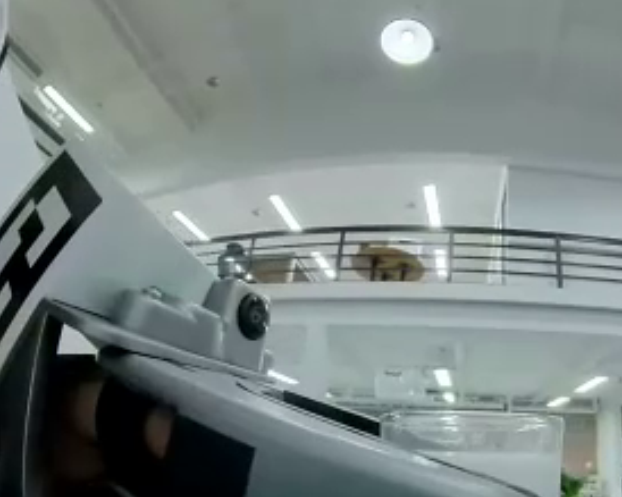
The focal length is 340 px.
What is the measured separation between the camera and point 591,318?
266.3cm

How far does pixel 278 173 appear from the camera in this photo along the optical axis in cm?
578.1

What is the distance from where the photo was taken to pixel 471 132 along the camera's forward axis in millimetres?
4553

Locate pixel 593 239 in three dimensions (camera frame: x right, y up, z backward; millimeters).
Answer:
(3192, 368, -3257)

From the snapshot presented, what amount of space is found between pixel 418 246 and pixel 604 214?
2.542 meters

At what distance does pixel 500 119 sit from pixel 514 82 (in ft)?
1.746

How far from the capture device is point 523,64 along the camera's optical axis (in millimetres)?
4060

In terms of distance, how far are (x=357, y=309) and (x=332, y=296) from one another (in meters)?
0.311

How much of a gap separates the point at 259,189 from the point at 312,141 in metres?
2.150

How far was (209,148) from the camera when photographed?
20.705 feet

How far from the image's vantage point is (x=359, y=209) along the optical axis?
7.105 meters

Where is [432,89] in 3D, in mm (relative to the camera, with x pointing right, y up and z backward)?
(1503, 2327, -4858)

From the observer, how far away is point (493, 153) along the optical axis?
14.271 feet

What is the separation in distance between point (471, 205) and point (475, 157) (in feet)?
5.653

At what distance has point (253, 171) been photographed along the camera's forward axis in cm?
587.7

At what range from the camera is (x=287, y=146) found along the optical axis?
18.558ft

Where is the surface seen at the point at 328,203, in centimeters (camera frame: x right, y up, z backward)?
(31.2, 87.8, -720.3)

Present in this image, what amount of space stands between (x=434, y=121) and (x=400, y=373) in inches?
138.83
